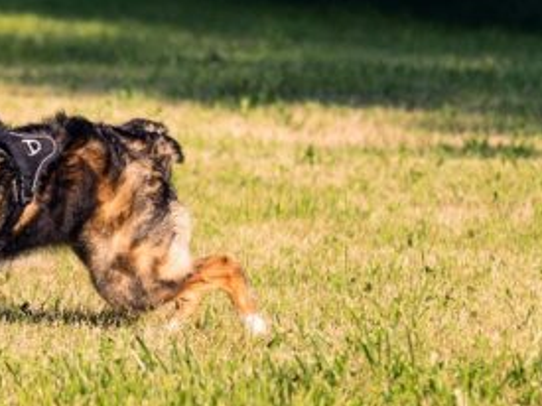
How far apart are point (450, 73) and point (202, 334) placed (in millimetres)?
12094

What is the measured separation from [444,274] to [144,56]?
12.5 m

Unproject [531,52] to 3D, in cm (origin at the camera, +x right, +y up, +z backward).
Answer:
(254, 148, -2338)

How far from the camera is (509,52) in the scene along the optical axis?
2340cm

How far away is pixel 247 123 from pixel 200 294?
7398mm

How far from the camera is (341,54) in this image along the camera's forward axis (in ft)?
75.5

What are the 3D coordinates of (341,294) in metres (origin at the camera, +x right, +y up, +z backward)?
(0.29, -0.38, -9.76)

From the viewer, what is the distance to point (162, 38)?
25016 mm

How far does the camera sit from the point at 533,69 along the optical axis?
69.3 feet

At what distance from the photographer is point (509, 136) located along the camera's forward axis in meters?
15.8

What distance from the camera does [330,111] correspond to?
17.3 m

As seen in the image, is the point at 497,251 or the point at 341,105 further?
the point at 341,105

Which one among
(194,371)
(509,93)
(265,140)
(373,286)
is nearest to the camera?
(194,371)

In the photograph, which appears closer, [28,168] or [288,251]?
[28,168]

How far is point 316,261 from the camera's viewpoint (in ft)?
34.8

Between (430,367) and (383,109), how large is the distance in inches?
387

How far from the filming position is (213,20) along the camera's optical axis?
28.2 m

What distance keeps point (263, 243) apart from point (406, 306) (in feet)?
5.83

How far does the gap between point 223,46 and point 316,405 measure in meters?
17.0

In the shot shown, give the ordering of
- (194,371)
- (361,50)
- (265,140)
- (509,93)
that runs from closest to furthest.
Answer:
(194,371) < (265,140) < (509,93) < (361,50)

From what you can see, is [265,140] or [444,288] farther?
[265,140]

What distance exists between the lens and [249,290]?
29.7 ft

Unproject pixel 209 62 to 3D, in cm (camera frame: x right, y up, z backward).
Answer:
(-56, 130, -2190)
